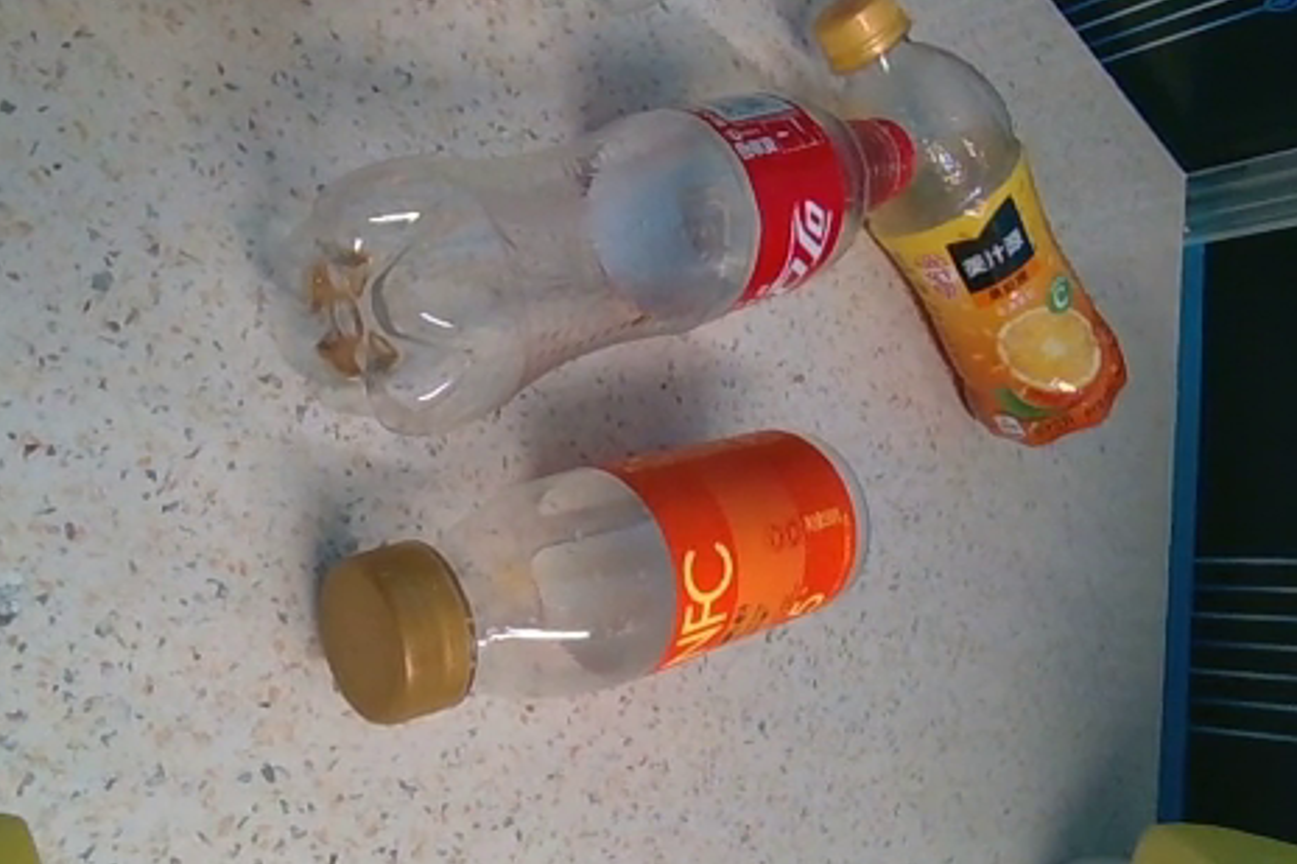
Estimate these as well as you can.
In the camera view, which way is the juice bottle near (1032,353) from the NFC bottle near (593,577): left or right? Right.
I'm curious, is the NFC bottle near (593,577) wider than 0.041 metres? Yes.
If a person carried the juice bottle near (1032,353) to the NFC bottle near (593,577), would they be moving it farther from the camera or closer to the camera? Closer.
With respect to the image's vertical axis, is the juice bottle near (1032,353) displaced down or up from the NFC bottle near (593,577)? Up.
